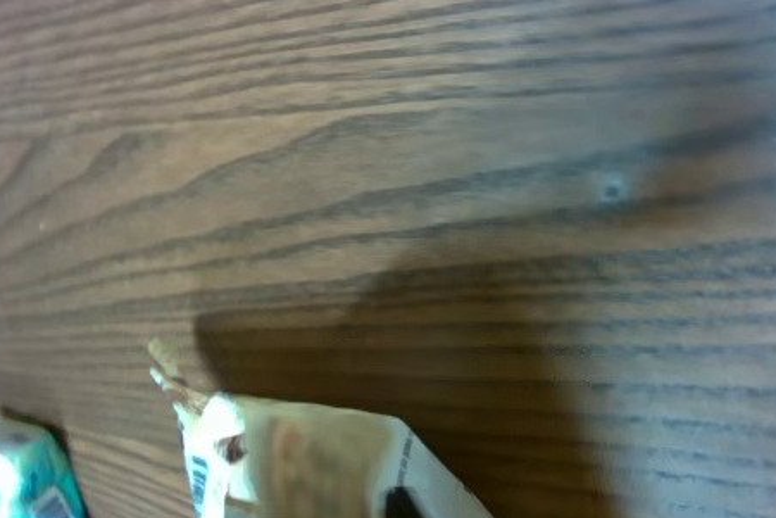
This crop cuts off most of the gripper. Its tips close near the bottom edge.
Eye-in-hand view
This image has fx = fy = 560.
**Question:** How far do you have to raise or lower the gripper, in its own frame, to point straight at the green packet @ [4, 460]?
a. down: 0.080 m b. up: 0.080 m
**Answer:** a

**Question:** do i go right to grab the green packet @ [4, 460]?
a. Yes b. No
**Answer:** b

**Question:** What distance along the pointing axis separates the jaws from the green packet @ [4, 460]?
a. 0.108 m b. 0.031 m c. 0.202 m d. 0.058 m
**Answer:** a

